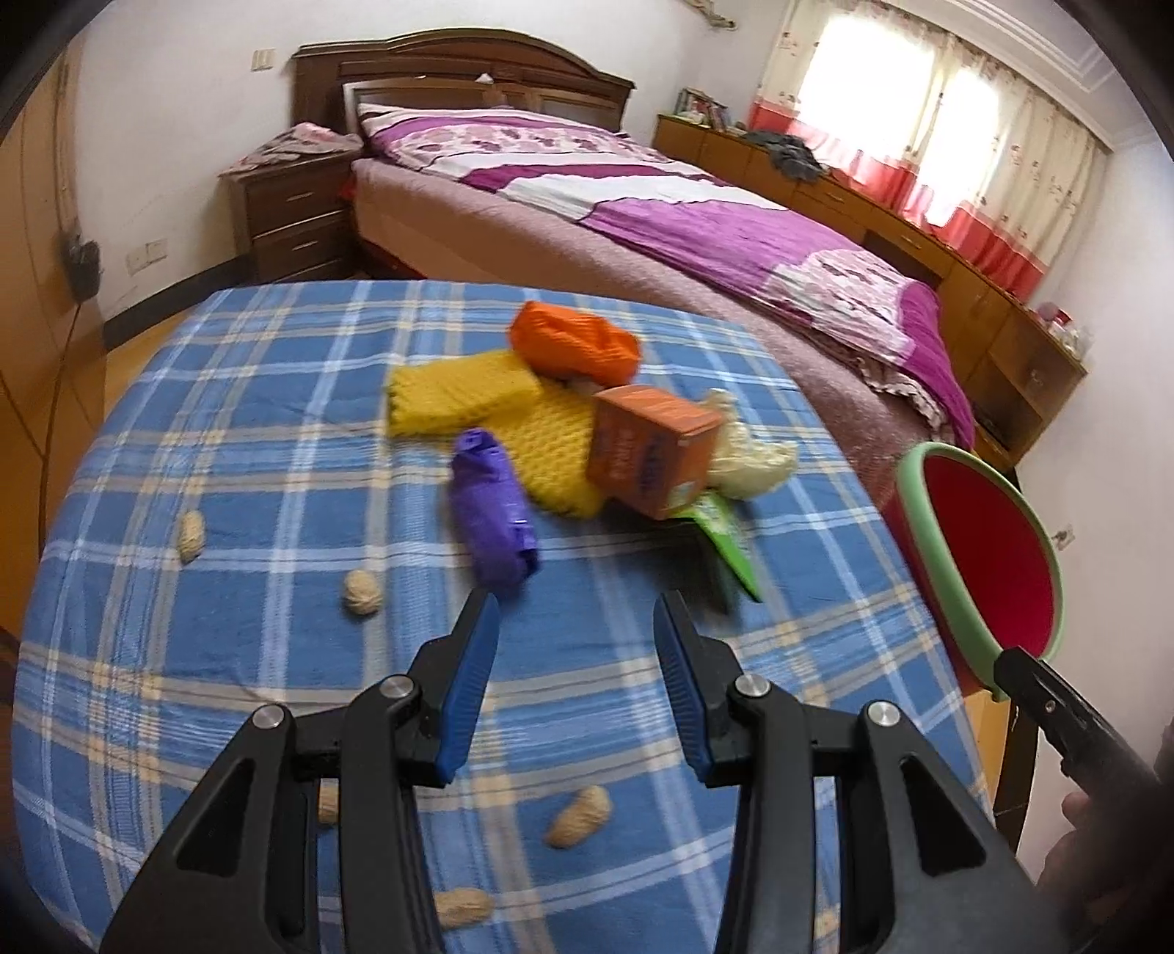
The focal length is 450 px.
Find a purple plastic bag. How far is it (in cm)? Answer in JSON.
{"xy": [486, 498], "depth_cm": 19.0}
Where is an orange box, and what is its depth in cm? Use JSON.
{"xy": [654, 442], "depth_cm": 18.9}
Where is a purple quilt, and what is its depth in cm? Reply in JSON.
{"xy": [837, 269], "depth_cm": 101.0}
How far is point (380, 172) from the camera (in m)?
1.113
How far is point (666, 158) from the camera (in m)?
1.973
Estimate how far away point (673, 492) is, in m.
0.195
